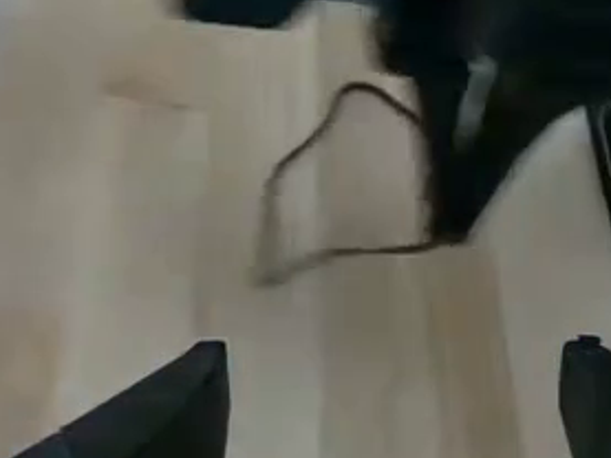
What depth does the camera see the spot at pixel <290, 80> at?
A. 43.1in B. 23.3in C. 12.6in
C
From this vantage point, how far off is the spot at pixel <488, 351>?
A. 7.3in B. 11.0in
B
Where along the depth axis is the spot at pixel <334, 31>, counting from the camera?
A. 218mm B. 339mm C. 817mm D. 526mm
B
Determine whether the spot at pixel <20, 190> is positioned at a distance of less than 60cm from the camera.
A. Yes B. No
A
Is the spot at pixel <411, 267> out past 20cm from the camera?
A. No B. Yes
B
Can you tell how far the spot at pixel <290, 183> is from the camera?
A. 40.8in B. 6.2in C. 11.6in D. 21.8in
C
